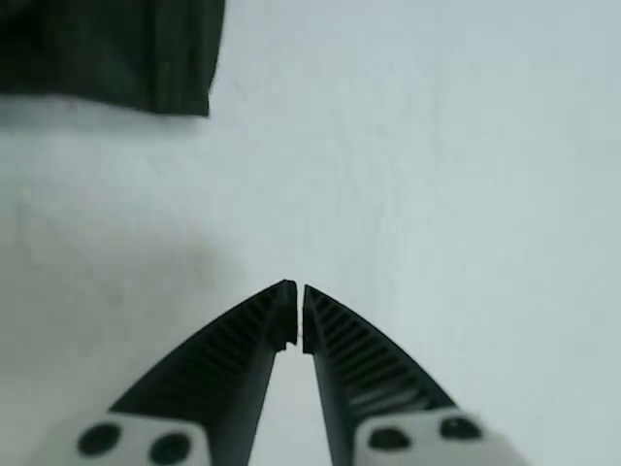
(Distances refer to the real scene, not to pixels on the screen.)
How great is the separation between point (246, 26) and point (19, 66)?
0.266ft

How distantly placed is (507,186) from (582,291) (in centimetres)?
5.8

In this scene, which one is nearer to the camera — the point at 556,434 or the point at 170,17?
the point at 170,17

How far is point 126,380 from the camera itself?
146 millimetres

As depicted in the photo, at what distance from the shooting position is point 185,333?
0.502 ft

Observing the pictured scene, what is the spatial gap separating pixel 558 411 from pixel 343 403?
0.14m

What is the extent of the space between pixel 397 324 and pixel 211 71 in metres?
0.12

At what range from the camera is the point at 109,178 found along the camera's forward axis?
153 millimetres

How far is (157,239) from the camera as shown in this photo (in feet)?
0.51

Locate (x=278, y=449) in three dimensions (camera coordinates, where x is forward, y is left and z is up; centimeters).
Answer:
(15.5, 1.5, -7.6)

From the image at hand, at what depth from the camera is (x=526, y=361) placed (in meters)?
0.18

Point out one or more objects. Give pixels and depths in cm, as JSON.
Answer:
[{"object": "dark shirt", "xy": [106, 49], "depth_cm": 15.2}]

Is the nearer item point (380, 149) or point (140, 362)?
point (140, 362)

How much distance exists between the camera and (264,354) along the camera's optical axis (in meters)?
0.11

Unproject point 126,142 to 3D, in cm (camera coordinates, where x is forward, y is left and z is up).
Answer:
(15.6, 6.9, 3.2)

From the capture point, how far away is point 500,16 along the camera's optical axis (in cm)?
20.6

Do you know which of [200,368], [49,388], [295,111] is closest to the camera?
[200,368]

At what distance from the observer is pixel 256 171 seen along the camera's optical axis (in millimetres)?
166
